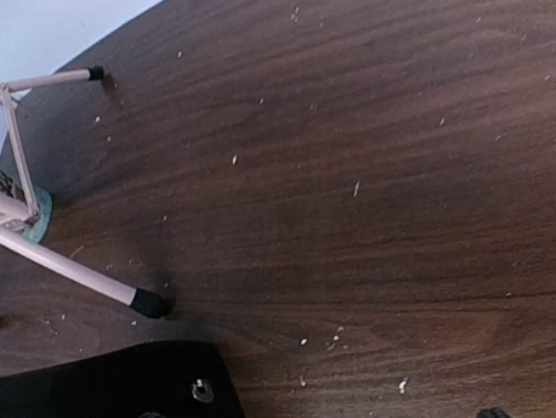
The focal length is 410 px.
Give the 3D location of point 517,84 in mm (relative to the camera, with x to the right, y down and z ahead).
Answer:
(150, -80, 222)

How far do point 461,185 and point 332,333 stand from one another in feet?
0.382

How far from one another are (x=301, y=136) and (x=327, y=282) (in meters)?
0.109

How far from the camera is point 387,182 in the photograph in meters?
0.249

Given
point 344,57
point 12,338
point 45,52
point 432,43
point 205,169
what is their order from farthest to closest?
point 45,52 → point 12,338 → point 205,169 → point 344,57 → point 432,43

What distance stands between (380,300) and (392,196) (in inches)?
2.51

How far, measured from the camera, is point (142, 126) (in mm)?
409

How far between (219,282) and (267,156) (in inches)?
3.90

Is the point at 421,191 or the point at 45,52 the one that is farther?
the point at 45,52

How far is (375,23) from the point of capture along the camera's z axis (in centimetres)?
29.7

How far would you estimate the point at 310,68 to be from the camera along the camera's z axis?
0.315 meters

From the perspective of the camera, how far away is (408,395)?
0.200 metres

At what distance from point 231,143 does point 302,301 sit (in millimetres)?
145

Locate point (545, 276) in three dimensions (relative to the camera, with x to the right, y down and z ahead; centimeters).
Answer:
(14.0, 3.5, 18.2)

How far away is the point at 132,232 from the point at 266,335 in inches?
6.80

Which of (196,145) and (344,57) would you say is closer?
(344,57)

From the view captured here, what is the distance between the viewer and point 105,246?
37.8 cm

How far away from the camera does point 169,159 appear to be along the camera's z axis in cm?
36.6

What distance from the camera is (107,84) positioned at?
0.491 metres

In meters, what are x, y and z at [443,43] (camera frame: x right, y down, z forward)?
(0.115, -0.119, 0.260)

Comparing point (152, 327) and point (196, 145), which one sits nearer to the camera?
point (152, 327)

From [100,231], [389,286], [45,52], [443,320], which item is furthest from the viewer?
[45,52]

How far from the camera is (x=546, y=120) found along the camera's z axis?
20.6cm
